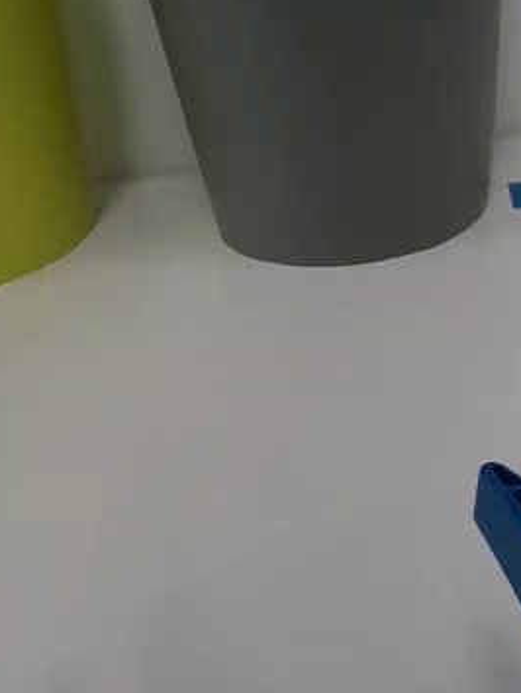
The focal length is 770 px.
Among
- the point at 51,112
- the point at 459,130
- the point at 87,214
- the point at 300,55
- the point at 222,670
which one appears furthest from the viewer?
the point at 87,214

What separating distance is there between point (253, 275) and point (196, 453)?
0.141 m

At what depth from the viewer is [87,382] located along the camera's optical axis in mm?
340

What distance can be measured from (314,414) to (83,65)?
0.354 meters

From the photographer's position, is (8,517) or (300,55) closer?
(8,517)

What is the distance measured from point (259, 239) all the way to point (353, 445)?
6.38 inches

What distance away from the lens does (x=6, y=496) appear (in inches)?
11.07

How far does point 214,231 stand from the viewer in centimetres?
46.2

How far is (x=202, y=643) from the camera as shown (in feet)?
0.718

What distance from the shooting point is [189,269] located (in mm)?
424

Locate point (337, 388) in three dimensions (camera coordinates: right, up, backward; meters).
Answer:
(0.030, -0.016, -0.310)

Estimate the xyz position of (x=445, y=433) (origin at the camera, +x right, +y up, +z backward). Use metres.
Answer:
(0.064, -0.030, -0.279)

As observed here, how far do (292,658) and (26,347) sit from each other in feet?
0.722

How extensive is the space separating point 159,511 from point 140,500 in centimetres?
1.1

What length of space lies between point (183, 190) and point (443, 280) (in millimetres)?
228

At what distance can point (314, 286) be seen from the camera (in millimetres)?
384

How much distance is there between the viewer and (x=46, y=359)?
0.362 m

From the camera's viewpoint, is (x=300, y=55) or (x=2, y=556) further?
(x=300, y=55)

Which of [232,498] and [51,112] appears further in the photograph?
[51,112]

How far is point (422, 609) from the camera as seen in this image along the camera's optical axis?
219 mm

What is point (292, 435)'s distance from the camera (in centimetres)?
28.9

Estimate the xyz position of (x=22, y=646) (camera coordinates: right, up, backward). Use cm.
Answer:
(-6.9, -8.7, -22.5)

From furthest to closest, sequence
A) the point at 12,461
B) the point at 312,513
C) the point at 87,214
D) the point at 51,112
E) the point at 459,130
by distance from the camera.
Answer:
the point at 87,214 > the point at 51,112 > the point at 459,130 > the point at 12,461 > the point at 312,513
